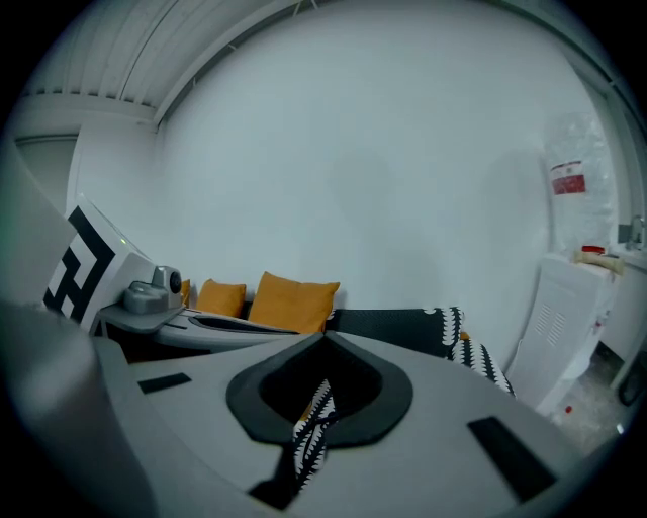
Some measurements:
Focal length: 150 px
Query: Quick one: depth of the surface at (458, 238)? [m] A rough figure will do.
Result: 0.45
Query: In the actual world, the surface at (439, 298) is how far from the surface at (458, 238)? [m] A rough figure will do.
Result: 0.24
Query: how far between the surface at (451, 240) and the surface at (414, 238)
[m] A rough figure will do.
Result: 0.14
